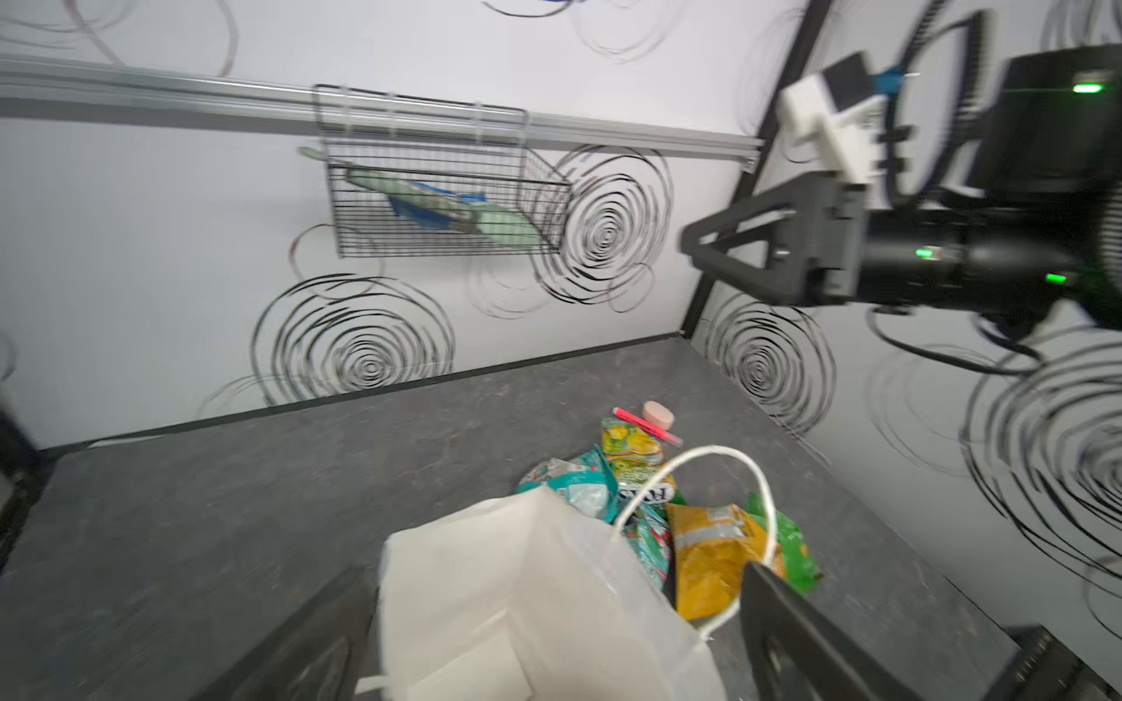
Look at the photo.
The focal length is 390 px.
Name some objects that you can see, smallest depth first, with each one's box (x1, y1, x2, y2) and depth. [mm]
- yellow snack bag: [667, 503, 767, 620]; 471 mm
- teal snack bag: [622, 504, 671, 590]; 486 mm
- green snack bag: [746, 492, 823, 595]; 510 mm
- black wire basket: [313, 84, 572, 258]; 534 mm
- teal snack bag: [515, 447, 618, 523]; 558 mm
- yellow snack bag: [601, 417, 677, 508]; 591 mm

